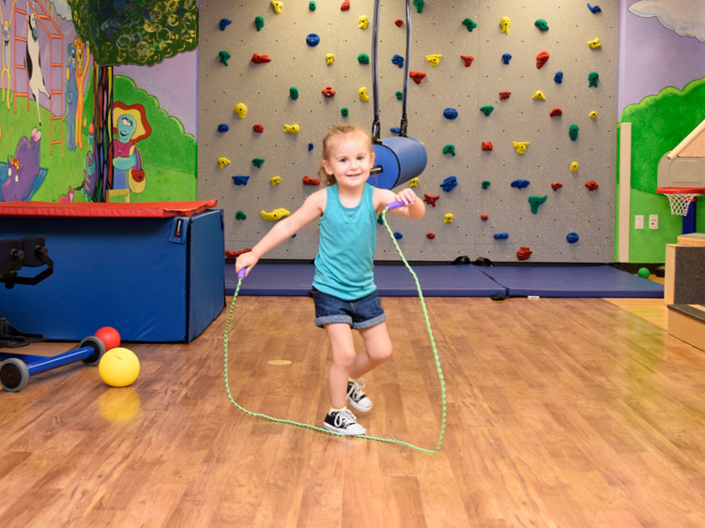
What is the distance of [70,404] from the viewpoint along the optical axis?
117 inches

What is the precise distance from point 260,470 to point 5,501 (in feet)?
2.16

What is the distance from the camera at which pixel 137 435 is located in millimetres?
2634

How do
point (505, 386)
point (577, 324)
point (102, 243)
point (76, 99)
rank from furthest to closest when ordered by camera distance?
point (76, 99), point (577, 324), point (102, 243), point (505, 386)

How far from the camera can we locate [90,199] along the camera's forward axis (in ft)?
22.1

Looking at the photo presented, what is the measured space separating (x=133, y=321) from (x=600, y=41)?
4972 mm

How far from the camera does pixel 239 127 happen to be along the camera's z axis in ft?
24.0

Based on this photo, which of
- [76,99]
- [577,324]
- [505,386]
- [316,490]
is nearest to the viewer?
[316,490]

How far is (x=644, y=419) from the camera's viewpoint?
2866 millimetres

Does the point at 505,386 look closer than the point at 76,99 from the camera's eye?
Yes

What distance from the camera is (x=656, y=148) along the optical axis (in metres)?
7.21

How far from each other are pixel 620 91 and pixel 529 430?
5205 millimetres

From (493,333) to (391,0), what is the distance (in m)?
3.67

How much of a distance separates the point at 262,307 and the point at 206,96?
2.72 metres

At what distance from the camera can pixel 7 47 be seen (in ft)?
16.4

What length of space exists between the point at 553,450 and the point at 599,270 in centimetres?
469

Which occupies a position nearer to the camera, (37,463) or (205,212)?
(37,463)

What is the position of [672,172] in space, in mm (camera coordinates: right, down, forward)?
(2610, -750, 7023)

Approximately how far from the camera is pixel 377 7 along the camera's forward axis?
2.95 meters

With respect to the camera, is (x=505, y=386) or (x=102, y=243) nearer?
(x=505, y=386)

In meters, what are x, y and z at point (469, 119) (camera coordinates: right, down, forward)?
(1.00, -1.23, 7.29)

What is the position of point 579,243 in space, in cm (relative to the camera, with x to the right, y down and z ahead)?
(195, -18, 739)

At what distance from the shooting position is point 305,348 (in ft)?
13.2
